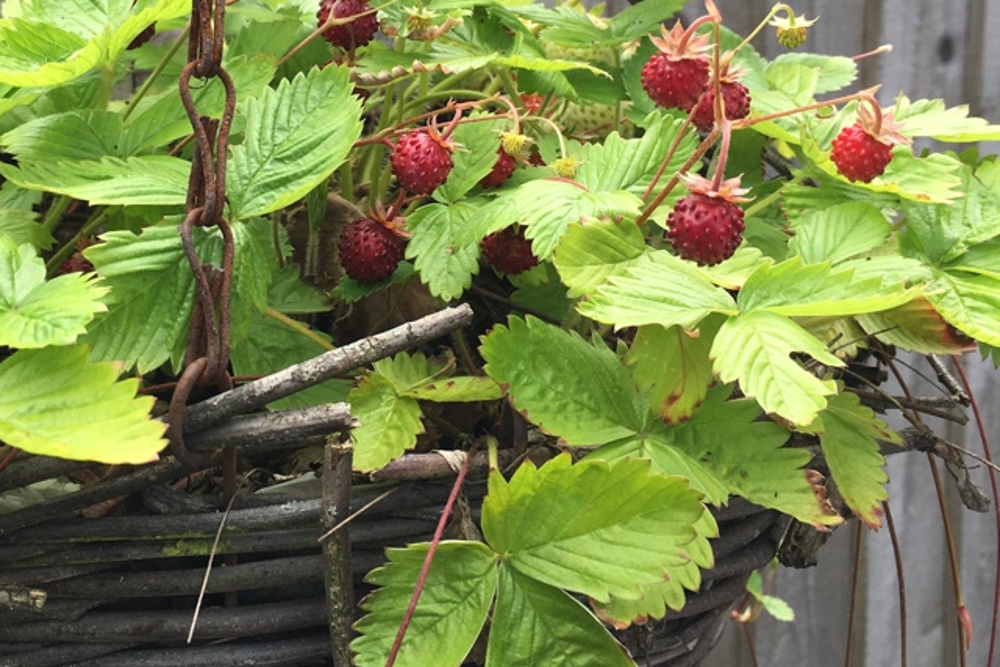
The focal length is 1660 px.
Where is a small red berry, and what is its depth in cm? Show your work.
Location: (707, 222)
Edge pixels: (692, 260), (728, 178)
Apparent span = √((728 - 692)² + (260 - 178)²) = 90 px
Real span ≈ 1.7 cm
Distance = focal length × real span / apparent span = 1660 × 1.7 / 90 = 31.4 cm
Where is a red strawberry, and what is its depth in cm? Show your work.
Location: (866, 142)
Edge pixels: (849, 180), (883, 110)
Apparent span = √((883 - 849)² + (180 - 110)²) = 78 px
Real span ≈ 1.6 cm
Distance = focal length × real span / apparent span = 1660 × 1.6 / 78 = 34.1 cm
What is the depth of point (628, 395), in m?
0.321
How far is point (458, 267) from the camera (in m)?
0.337
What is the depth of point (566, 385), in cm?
31.7
